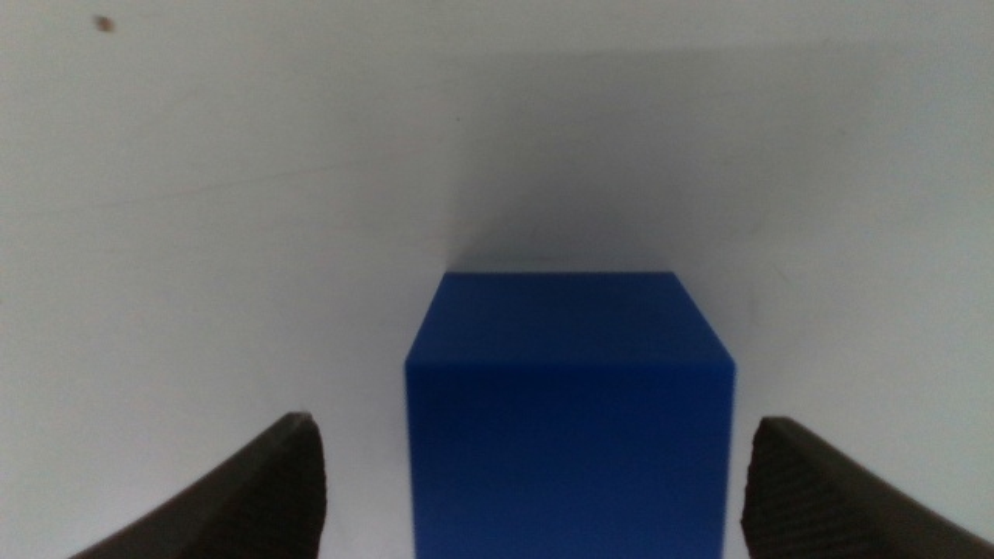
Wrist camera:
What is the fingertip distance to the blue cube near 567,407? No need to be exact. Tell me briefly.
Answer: Distance from the claw tips to the blue cube near 567,407 is estimated at 1 cm.
